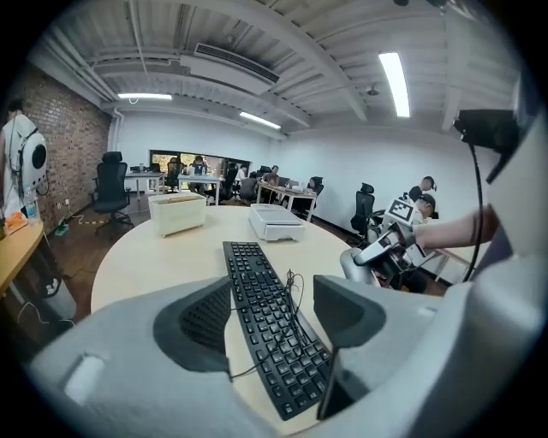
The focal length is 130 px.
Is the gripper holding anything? The gripper's jaws are open around part of a black keyboard, but they don't appear to be gripping it.
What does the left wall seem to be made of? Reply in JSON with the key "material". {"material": "brick"}
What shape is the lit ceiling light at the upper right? It is a long, narrow rectangle.
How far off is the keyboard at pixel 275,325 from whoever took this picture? 0.19 meters
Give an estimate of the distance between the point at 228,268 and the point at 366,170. 3.28 meters
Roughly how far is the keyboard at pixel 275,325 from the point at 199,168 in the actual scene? 3.16 meters
